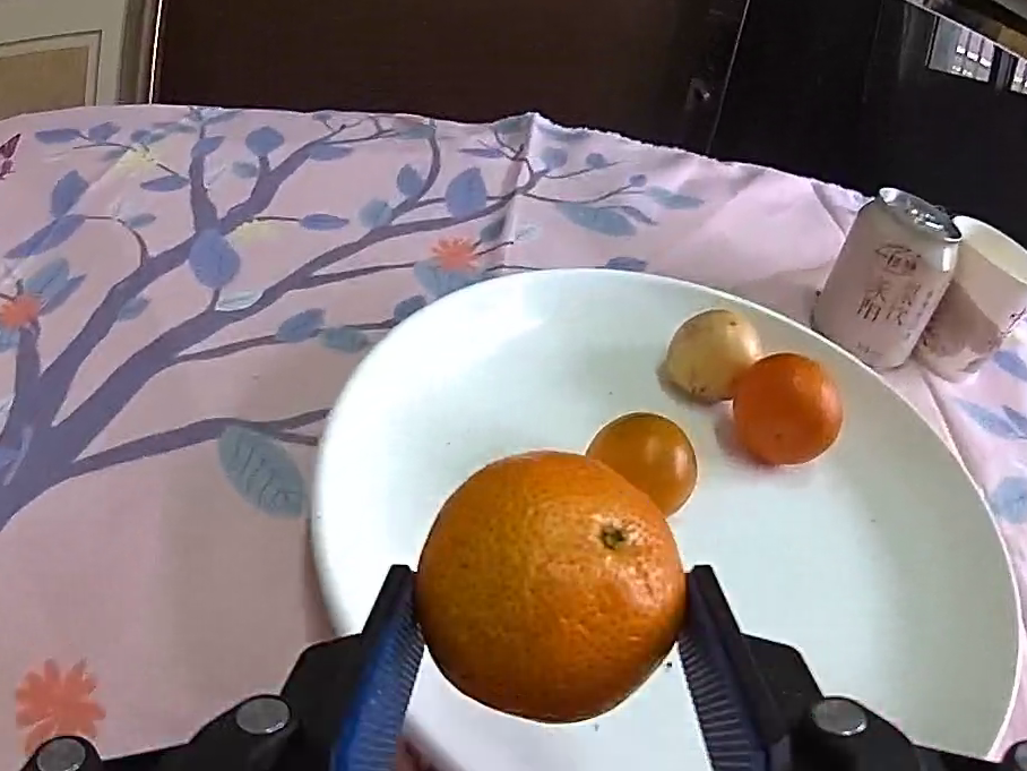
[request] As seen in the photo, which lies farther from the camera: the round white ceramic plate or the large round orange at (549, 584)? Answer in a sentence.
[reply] The round white ceramic plate lies farther out.
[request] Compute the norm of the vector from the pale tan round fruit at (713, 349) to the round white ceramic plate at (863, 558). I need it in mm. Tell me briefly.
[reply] About 107 mm.
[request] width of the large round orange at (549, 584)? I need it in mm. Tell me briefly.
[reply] Approximately 42 mm.
